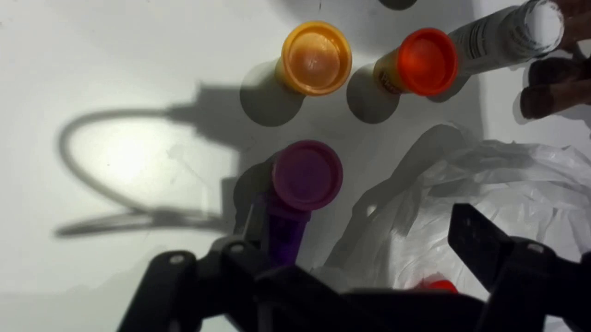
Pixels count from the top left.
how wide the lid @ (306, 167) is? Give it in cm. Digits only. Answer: 5.0
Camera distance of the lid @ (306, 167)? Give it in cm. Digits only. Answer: 23.9
